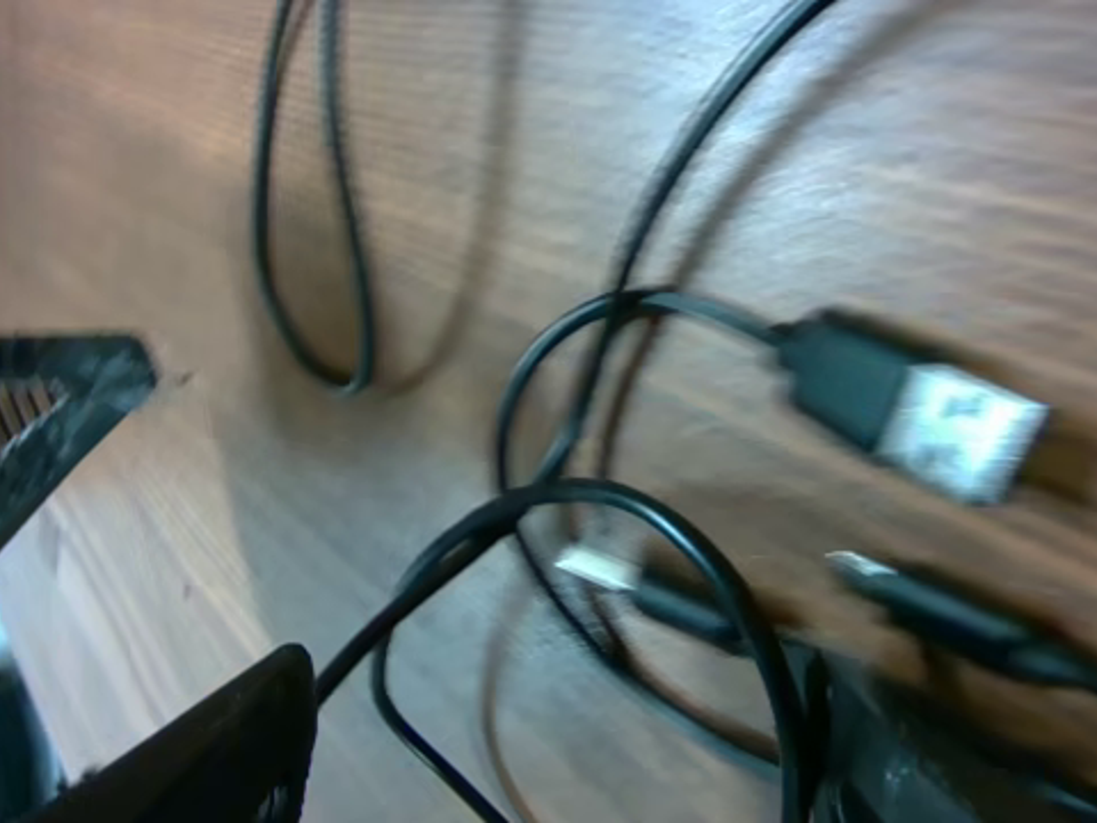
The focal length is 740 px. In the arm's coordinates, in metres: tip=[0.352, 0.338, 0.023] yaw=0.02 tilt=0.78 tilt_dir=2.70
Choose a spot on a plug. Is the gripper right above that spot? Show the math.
Plug: at (913, 410)
Where the gripper would land: (696, 610)
Error right in the picture: about 0.034 m
Error up in the picture: about 0.035 m
Picture right, in the arm's axes = (cos(yaw), sin(yaw)) = (cos(0.02), sin(0.02)) = (1.000, 0.020)
Picture up, in the arm's axes = (-sin(yaw), cos(yaw)) = (-0.020, 1.000)
Move = error right * picture right + error up * picture up = 0.034 * (1.000, 0.020) + 0.035 * (-0.020, 1.000) = (0.033, 0.036) m
New position = tip + move = (0.352, 0.338) + (0.033, 0.036) = (0.385, 0.374) m
Length of the move = sqrt(0.033^2 + 0.036^2) = 0.049 m
Lined up (within 0.02 m)? 0.049 >= 0.02, so no
